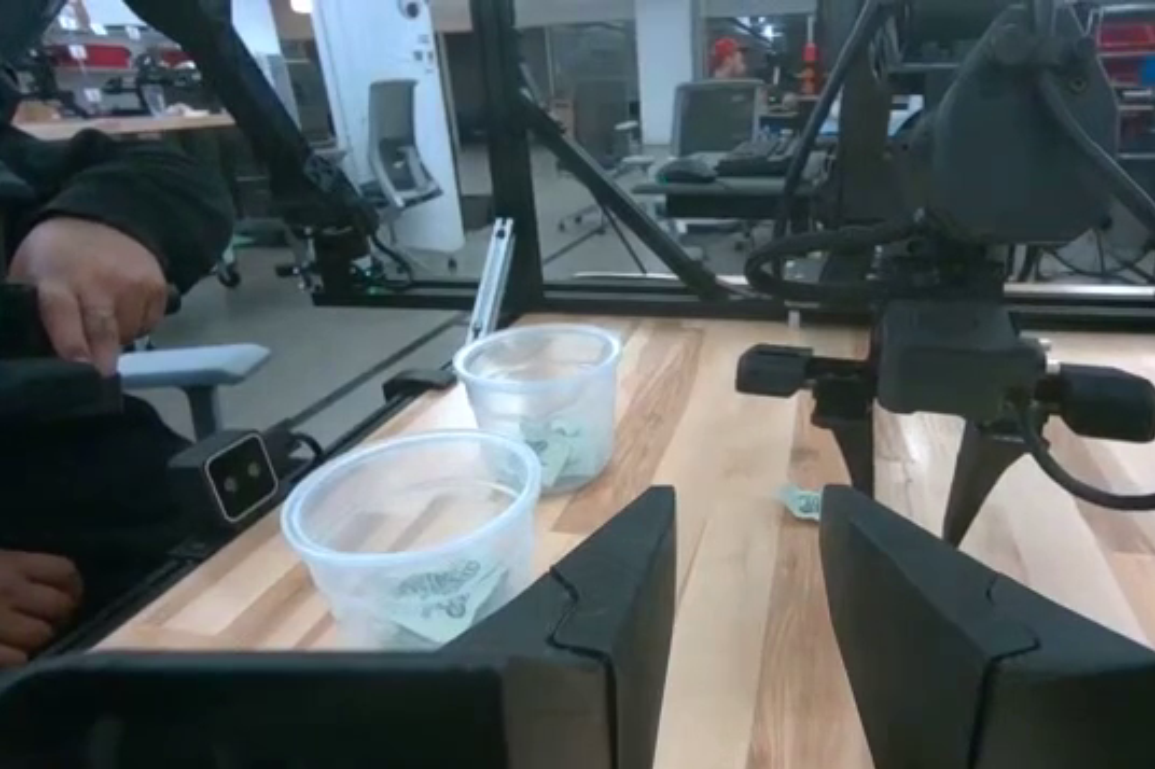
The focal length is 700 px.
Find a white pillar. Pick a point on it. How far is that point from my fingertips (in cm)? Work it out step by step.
Where the fingertips would meet: at (750, 509), depth: about 10.9 cm
White pillar: at (669, 57), depth: about 380.7 cm
Ahead = object depth - fingertip depth = 380.7 - 10.9 = 369.8 cm
Right of the fingertips: about -8.2 cm
Down from the fingertips: about -184.3 cm
Total distance = sqrt(ahead^2 + right^2 + down^2) = sqrt(369.8^2 + (-8.2)^2 + (-184.3)^2) = 413.3 cm
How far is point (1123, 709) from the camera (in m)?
0.04
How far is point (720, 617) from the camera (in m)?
0.34
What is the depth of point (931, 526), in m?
0.41
